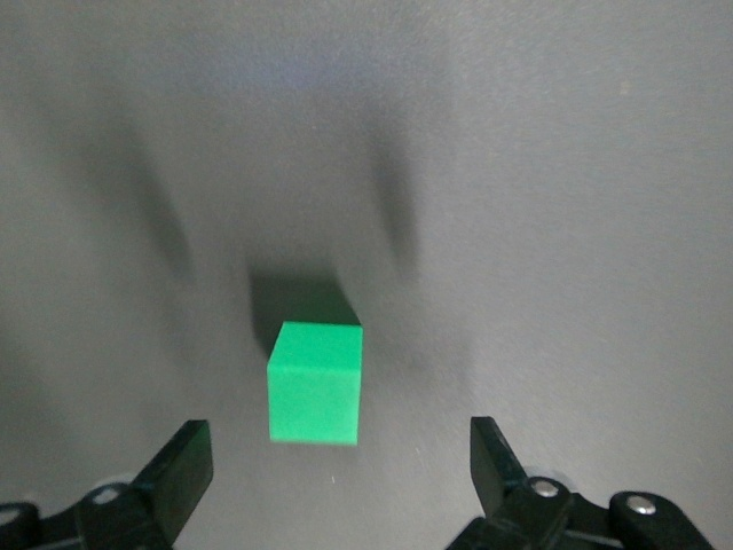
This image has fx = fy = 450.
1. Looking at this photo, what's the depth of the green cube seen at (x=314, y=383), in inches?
Approx. 6.5 in
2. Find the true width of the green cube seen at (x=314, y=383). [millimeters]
Approx. 35 mm
